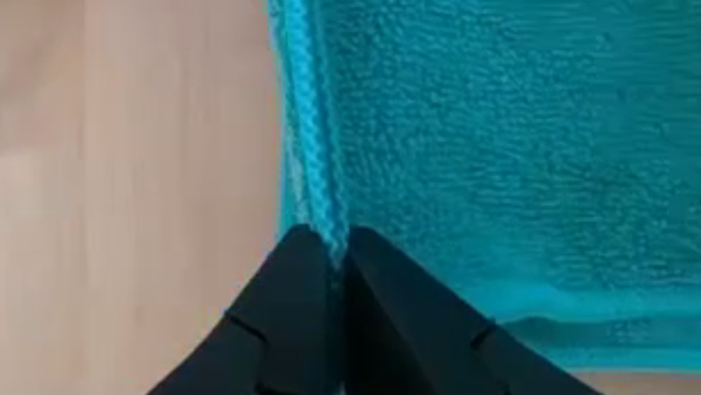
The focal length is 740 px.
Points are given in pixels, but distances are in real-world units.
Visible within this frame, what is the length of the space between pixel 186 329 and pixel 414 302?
131mm

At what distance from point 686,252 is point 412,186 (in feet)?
0.174

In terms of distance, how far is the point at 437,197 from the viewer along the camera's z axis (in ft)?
0.513

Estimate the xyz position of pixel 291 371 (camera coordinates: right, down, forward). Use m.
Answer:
(-0.005, 0.015, 0.065)

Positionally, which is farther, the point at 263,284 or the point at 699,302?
the point at 699,302

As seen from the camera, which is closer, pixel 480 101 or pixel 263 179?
pixel 480 101

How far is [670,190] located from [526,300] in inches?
1.37

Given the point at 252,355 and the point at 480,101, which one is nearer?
the point at 252,355

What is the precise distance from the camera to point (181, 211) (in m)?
0.201

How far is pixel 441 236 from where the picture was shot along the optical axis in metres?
0.156

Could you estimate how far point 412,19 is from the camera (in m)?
0.157

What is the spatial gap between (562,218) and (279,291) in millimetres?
87

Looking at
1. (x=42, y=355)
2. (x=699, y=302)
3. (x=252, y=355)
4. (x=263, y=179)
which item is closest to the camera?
(x=252, y=355)

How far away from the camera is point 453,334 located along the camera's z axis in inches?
2.89

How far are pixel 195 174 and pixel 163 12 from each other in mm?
49

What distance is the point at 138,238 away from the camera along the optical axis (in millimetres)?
206

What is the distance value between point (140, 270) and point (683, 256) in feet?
0.444

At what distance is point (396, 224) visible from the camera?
0.157 meters

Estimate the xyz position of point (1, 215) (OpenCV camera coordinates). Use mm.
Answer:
(-112, 6, 228)

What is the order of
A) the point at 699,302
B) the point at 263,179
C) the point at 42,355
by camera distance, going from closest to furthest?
1. the point at 699,302
2. the point at 263,179
3. the point at 42,355

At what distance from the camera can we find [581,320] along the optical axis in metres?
0.153

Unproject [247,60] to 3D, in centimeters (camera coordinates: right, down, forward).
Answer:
(-2.8, -3.6, 19.4)

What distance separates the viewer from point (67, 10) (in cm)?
22.0
